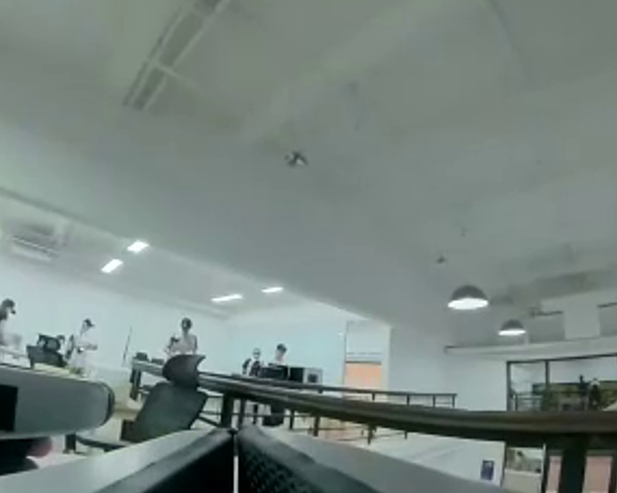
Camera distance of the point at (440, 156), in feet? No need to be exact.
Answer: 12
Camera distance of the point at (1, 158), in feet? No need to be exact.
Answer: 6
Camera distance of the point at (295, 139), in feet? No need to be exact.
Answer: 12
